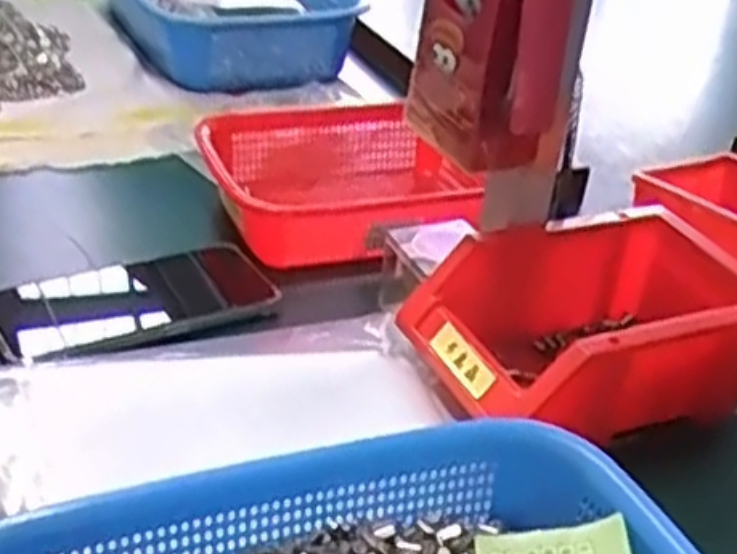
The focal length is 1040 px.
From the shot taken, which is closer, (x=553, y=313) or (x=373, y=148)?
(x=553, y=313)

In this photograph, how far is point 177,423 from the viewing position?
517 millimetres

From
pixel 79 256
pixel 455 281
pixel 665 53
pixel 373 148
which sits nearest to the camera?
pixel 455 281

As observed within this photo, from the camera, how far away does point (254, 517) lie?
42.7cm

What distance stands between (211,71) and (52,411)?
0.482m

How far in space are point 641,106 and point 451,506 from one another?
1.397 metres

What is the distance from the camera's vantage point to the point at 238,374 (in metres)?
0.535

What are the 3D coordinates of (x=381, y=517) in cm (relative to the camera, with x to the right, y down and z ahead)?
(0.6, 10.6, 45.1)

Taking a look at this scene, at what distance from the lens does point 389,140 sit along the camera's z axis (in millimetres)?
914

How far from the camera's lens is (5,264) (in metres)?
0.758

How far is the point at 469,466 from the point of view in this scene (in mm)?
460

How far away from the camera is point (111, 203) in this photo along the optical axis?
2.649ft

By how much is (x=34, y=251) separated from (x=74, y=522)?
0.421 m

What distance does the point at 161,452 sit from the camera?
0.518m

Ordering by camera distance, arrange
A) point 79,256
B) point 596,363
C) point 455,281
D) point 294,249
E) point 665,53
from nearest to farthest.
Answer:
point 596,363, point 455,281, point 294,249, point 79,256, point 665,53

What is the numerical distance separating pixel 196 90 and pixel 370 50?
169 millimetres

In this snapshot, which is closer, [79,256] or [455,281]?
[455,281]

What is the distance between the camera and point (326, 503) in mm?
440

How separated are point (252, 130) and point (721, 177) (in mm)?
354

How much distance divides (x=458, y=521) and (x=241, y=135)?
0.409m

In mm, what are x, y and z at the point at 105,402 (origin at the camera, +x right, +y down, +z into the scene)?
(-123, 59, 485)

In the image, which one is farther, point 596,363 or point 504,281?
point 504,281

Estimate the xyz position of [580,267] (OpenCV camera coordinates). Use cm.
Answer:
(13.1, -0.6, 64.1)
